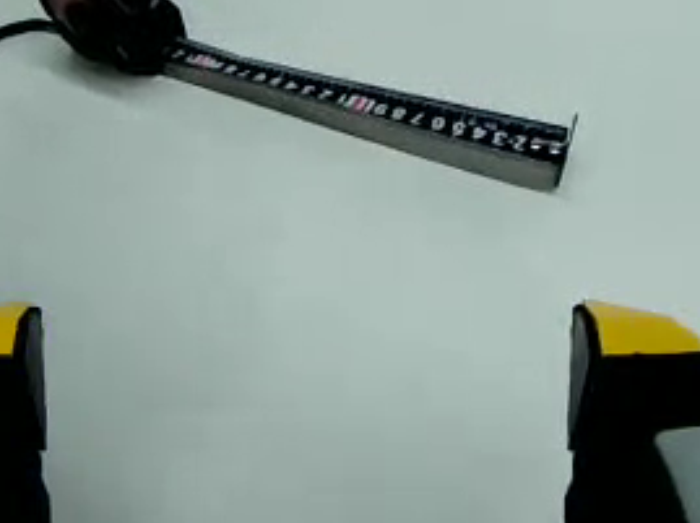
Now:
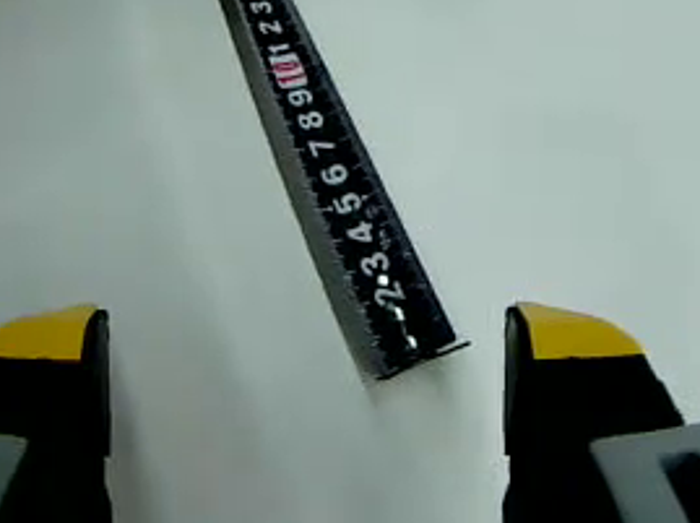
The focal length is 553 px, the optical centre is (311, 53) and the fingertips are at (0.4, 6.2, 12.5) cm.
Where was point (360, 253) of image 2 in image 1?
[485, 141]
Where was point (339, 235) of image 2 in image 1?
[469, 143]
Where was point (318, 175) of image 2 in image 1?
[430, 128]
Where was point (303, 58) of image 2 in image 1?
[360, 93]
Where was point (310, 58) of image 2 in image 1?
[364, 90]
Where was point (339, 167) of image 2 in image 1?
[437, 118]
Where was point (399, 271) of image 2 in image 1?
[514, 129]
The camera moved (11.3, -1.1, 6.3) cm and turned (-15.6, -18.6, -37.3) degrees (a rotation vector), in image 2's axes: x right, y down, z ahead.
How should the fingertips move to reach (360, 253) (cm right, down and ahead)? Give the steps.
Same point in image 1: (485, 141)
Lens distortion: small
With the camera's turn undone = (485, 141) rotated by (15.6, 18.6, 37.3) degrees = (633, 160)
Shift in x = 633 - 360 = 273 px
Pixels from centre = 633 - 311 = 322 px
Depth = (focal length * move right - pixels from centre * move ahead) / shift = (553 * 11.3 - 322 * 6.3) / 273 = (6248.9 - 2028.6) / 273 = 4220.3 / 273 = 15.5 cm
Right of the camera: about 1.4 cm
Down from the camera: about 5.9 cm
Offset = (right, down, depth) - fingertips = (1.4, 5.9, 15.5) - (0.4, 6.2, 12.5) = (1.0, -0.3, 3.0) cm
Between the fingers? no
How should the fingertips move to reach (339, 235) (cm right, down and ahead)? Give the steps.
Same point in image 1: (469, 143)
Lens distortion: small
With the camera's turn undone = (469, 143) rotated by (15.6, 18.6, 37.3) degrees = (616, 149)
Shift in x = 616 - 339 = 277 px
Pixels from centre = 616 - 311 = 305 px
Depth = (focal length * move right - pixels from centre * move ahead) / shift = (553 * 11.3 - 305 * 6.3) / 277 = (6248.9 - 1921.5) / 277 = 4327.4 / 277 = 15.6 cm
Right of the camera: about 0.8 cm
Down from the camera: about 5.3 cm
Offset = (right, down, depth) - fingertips = (0.8, 5.3, 15.6) - (0.4, 6.2, 12.5) = (0.4, -0.9, 3.1) cm
Between the fingers? no
